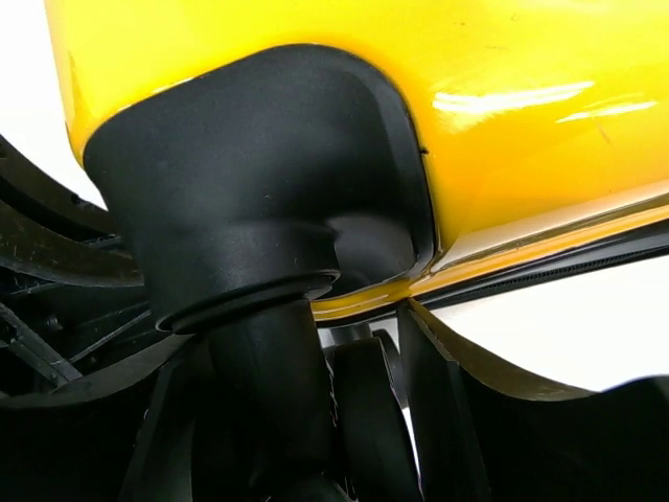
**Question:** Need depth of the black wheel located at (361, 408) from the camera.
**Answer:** Roughly 107 mm from the viewpoint.

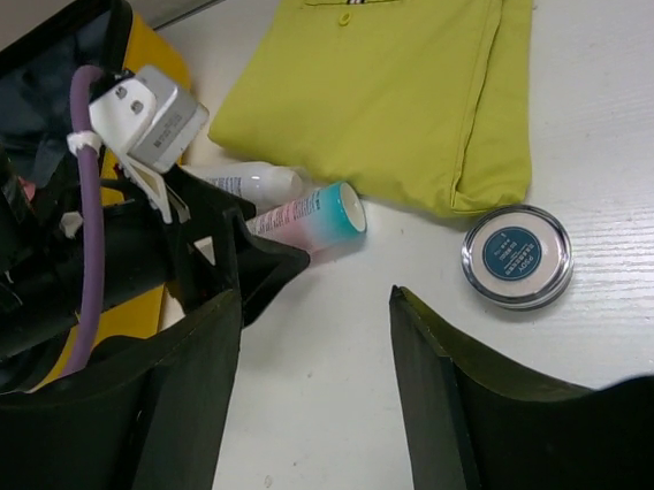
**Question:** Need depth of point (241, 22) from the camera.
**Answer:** Roughly 541 mm from the viewpoint.

